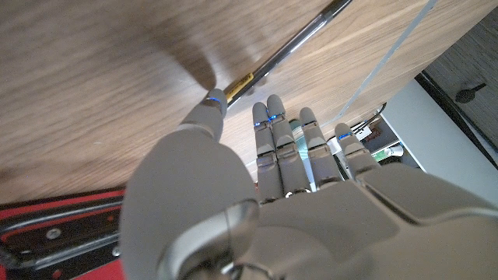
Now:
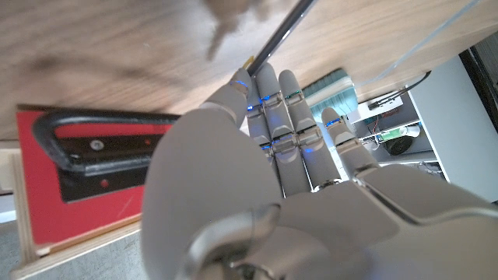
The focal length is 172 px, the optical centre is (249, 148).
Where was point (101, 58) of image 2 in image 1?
[56, 159]
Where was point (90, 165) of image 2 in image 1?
[41, 258]
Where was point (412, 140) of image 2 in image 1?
[399, 159]
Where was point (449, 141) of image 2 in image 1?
[432, 156]
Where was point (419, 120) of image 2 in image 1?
[399, 140]
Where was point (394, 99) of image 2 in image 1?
[363, 130]
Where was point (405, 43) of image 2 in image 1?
[344, 92]
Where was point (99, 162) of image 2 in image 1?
[52, 253]
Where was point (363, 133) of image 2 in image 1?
hidden
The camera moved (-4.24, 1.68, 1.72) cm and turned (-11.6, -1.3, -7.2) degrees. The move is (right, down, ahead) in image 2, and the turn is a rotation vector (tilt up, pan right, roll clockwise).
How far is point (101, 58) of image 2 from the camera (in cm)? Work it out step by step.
Match in image 1: (56, 159)
Lens distortion: small, but non-square pixels can throw off triangulation
Estimated depth ≈ 10.9 cm
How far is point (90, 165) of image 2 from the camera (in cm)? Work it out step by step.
Match in image 1: (41, 258)
Lens distortion: small, but non-square pixels can throw off triangulation
Estimated depth ≈ 12.7 cm
